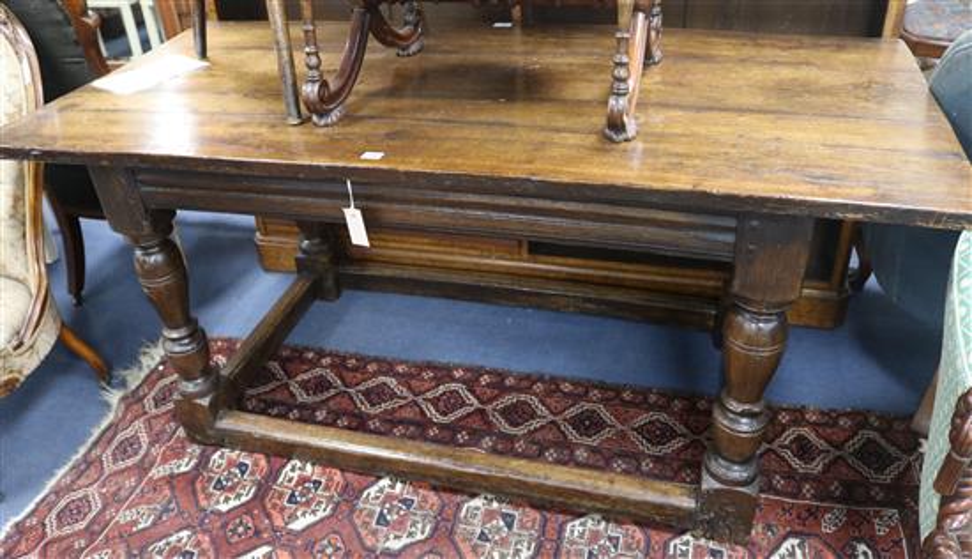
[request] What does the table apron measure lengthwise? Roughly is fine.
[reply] ~1.2 m
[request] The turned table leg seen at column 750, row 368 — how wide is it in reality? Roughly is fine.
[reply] ~0.1 m
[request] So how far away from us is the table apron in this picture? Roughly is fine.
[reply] ~2.4 m
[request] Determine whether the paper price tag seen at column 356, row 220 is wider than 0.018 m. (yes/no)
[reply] Yes
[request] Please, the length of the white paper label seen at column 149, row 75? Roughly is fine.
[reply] ~0.3 m
